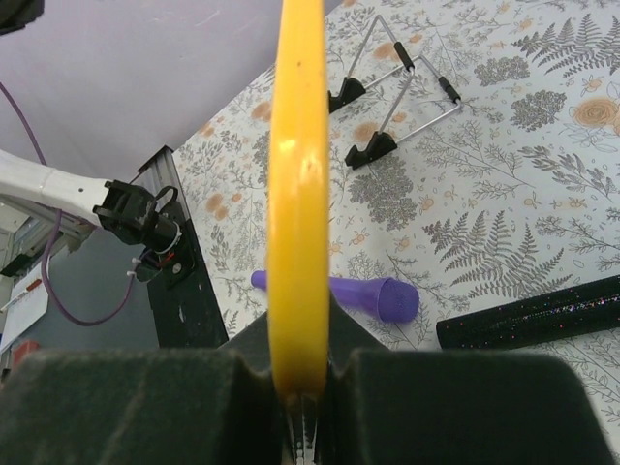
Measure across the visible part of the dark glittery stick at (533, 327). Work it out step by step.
Actual size ≈ 3.8 cm
Edges: (527, 300), (537, 343)
Size in pixels = √((537 − 527)² + (343 − 300)²) = 44 px
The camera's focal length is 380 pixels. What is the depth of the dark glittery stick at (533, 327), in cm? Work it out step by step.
Depth = focal length × actual size ÷ size in pixels = 380 × 3.8 ÷ 44 = 32.8 cm
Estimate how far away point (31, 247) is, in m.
1.002
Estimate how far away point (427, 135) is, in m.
0.520
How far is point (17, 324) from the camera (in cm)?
87.7
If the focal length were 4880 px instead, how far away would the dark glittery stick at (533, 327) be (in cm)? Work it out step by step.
Depth = focal length × actual size ÷ size in pixels = 4880 × 3.8 ÷ 44 = 421.5 cm
